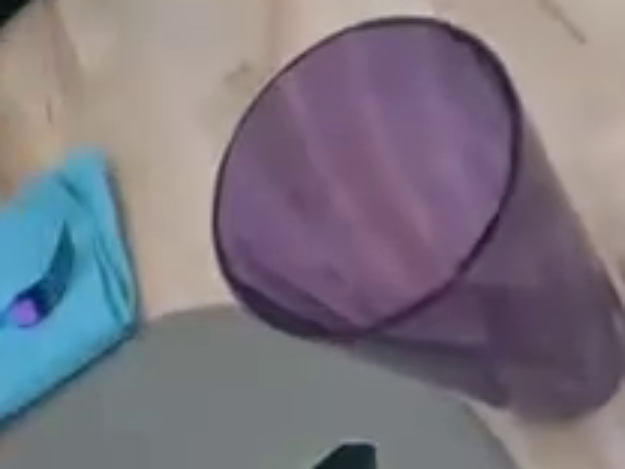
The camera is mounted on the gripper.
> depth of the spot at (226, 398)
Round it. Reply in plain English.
Approximately 45 cm.
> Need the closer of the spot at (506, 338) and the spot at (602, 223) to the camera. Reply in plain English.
Should be the spot at (506, 338).
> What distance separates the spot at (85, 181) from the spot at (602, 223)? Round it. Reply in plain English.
Around 29 cm.
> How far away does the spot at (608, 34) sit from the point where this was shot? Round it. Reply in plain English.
The depth is 41 cm.
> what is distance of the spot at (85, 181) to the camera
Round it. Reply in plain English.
55 cm from the camera.
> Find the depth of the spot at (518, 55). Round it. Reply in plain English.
It's about 44 cm away.
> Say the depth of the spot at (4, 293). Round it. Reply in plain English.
It's roughly 55 cm from the lens.
